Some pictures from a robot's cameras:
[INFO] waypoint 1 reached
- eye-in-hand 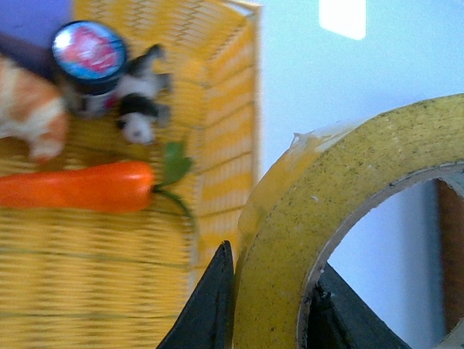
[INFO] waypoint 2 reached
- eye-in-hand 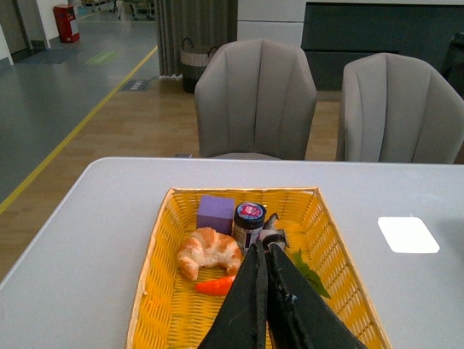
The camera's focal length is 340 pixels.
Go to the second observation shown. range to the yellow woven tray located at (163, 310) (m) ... 0.433
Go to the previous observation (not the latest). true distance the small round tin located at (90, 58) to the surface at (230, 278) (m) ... 0.195
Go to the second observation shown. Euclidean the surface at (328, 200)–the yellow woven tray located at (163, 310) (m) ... 0.405
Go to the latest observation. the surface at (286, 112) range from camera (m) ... 1.154
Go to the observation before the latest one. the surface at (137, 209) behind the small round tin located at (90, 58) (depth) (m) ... 0.040
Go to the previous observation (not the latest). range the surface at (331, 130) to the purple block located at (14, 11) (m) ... 0.240
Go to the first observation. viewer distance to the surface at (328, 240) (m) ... 0.075
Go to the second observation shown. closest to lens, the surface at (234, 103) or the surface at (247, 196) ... surface at (247, 196)
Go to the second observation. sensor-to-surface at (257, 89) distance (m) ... 1.167
